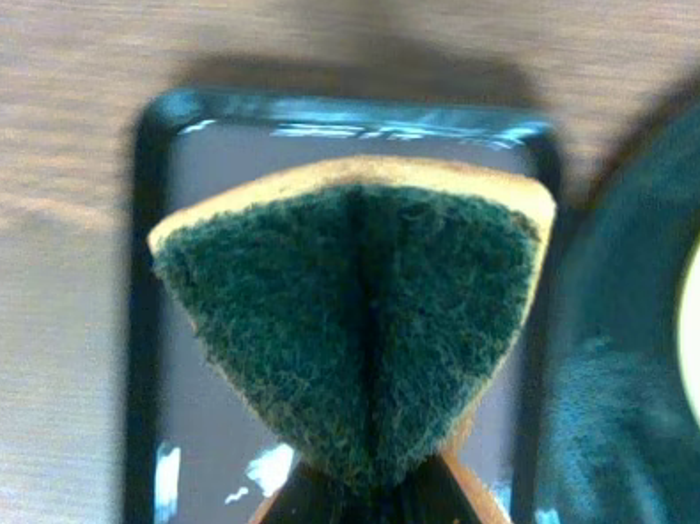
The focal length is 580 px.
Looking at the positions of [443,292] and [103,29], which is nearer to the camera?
[443,292]

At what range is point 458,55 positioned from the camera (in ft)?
0.905

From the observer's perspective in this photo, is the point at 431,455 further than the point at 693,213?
No

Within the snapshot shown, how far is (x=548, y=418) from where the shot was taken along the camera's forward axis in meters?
0.276

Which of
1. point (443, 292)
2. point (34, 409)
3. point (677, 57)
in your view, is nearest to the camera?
point (443, 292)

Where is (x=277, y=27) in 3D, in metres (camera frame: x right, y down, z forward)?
(-0.035, -0.114, 0.277)

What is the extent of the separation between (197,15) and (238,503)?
0.242 meters

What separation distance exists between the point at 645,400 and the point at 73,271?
0.292 meters

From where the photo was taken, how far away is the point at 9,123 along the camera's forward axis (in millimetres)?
284

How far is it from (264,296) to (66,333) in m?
0.252

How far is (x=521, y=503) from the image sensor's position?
28.7 centimetres

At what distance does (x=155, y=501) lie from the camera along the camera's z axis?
0.292 metres

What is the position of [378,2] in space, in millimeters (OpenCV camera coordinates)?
(14, -126, 274)

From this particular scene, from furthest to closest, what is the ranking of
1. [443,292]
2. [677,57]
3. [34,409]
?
[34,409] → [677,57] → [443,292]

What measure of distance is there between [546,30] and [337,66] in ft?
0.340

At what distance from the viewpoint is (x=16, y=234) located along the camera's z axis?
288 millimetres

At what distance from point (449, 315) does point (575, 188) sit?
22.8 centimetres

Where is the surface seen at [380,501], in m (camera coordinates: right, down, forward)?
(0.004, 0.032, 0.077)

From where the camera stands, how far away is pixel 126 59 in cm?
28.0

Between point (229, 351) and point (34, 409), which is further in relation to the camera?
point (34, 409)

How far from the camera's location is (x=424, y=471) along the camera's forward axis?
2.89 inches

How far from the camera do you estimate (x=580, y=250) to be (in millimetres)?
275

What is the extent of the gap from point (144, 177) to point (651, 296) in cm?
25.3
